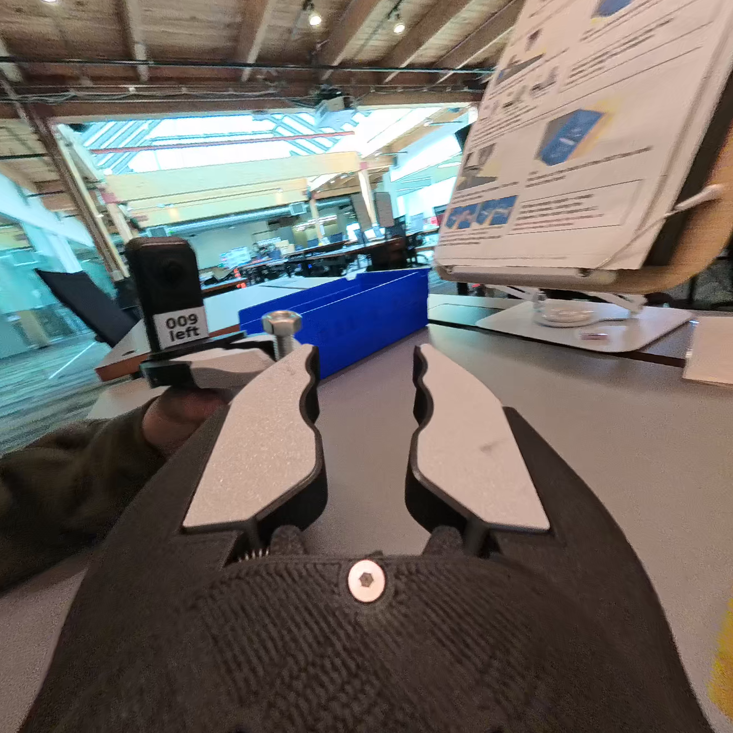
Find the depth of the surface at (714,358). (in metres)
Maybe 0.297 metres.

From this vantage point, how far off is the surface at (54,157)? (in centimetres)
Roughly 364.6 centimetres.

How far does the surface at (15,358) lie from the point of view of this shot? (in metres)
That's 4.464 metres.

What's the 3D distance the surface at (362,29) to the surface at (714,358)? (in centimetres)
roughly 569.7 centimetres

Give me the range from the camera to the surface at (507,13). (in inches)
Maybe 173.3 inches.

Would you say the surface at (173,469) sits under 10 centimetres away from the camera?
Yes

